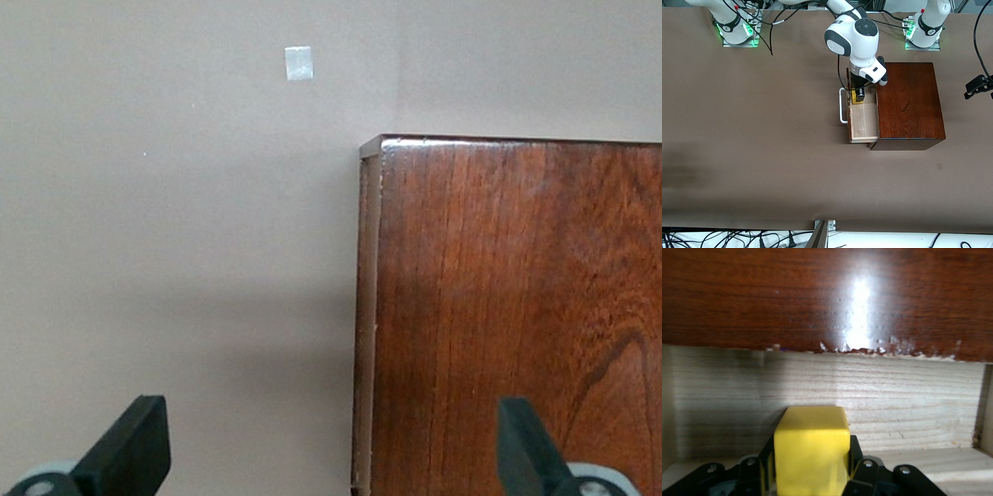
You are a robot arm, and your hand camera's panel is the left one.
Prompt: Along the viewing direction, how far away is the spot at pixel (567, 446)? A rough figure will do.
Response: Approximately 35 cm.

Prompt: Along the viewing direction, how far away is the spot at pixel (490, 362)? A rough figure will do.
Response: Approximately 34 cm.

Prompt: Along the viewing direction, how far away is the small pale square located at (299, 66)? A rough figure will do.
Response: Approximately 52 cm.

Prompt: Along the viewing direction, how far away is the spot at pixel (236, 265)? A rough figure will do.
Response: Approximately 54 cm.

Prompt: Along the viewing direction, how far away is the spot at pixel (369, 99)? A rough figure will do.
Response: Approximately 53 cm.

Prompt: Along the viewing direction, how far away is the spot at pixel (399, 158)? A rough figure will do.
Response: Approximately 32 cm.

